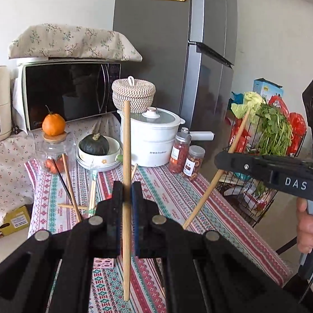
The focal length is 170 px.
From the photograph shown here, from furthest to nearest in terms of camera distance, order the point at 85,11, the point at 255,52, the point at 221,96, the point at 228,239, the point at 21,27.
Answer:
the point at 255,52
the point at 221,96
the point at 85,11
the point at 21,27
the point at 228,239

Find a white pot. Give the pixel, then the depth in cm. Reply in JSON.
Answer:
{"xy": [154, 137], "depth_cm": 58.2}

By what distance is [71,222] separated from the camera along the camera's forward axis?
37.8 centimetres

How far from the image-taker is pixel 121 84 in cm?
58.9

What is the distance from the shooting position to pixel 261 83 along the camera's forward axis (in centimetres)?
107.1

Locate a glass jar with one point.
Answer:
(54, 154)

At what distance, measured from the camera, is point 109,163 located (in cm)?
56.5

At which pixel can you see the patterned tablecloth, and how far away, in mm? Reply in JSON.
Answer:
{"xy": [179, 196], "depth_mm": 549}

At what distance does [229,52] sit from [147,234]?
1330mm

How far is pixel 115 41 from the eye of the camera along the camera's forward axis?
2.004 ft

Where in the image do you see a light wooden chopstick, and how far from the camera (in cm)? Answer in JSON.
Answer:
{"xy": [126, 145], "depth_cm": 14.4}

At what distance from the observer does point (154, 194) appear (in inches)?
21.32

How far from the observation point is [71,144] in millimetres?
562

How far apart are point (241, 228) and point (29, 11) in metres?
1.260

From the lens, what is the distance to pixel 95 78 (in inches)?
25.52

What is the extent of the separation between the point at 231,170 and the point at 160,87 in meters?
0.769

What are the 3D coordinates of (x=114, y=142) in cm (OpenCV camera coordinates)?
(-15.6, -5.2, 63.6)

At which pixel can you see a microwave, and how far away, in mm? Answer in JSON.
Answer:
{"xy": [69, 92], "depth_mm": 578}

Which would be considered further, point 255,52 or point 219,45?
point 255,52

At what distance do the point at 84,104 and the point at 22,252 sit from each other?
2.358 feet

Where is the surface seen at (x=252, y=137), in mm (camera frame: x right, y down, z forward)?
(366, -63, 580)

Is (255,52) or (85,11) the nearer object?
(85,11)

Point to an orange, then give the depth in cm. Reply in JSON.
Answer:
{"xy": [53, 124], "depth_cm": 46.5}
